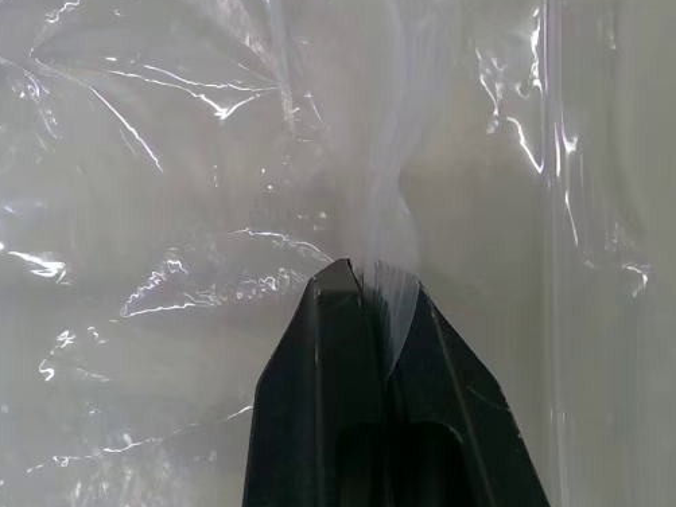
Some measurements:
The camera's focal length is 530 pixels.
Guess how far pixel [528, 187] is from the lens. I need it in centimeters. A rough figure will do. 10 centimeters.
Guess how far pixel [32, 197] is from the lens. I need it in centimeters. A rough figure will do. 12 centimeters.
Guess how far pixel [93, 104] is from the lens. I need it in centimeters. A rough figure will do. 12 centimeters.
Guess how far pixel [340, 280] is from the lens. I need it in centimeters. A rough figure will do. 8 centimeters.
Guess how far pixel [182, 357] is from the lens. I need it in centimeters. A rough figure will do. 11 centimeters.
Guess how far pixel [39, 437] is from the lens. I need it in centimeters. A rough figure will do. 11 centimeters.
